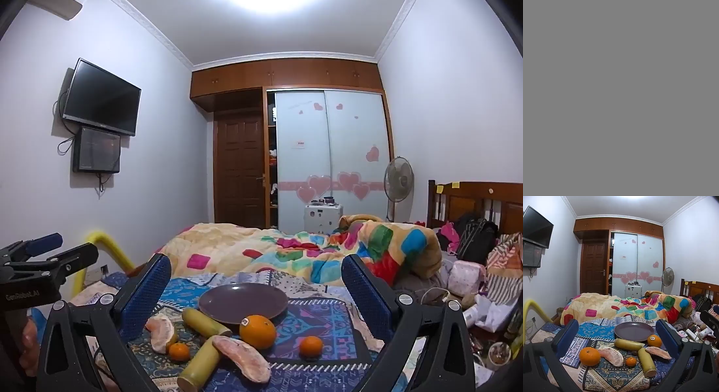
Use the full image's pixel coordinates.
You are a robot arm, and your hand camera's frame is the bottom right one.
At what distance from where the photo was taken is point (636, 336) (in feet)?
1.29

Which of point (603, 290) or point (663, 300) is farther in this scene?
point (603, 290)

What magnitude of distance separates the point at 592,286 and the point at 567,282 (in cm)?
87.2

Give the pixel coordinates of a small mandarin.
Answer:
[631, 361]

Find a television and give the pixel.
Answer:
(533, 227)

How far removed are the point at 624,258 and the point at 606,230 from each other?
92.3cm

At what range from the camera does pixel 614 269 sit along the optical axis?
2220 millimetres

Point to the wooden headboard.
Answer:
[714,292]

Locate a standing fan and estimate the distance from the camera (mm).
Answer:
(667, 277), 1815 mm

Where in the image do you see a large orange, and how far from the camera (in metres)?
[589,356], 0.208 metres

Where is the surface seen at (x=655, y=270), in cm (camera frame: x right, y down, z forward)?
(89.8, -62.8, 228.4)

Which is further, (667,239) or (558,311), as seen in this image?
(667,239)

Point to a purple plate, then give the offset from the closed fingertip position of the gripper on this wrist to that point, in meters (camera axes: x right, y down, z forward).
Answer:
[634,331], offset (0.072, 0.154, 0.302)

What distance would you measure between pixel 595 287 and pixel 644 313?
2.29 m

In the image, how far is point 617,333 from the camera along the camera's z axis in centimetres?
39.7

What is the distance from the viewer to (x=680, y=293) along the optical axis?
1649 millimetres

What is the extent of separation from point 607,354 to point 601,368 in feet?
0.20

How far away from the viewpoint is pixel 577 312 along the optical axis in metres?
0.73

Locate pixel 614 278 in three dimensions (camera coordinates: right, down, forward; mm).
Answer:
(-145, -368, 2257)

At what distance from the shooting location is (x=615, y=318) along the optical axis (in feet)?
2.12

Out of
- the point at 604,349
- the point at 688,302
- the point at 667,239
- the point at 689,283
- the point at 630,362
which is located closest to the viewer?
the point at 630,362

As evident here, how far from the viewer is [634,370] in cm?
20.3

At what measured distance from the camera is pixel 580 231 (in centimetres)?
186.6
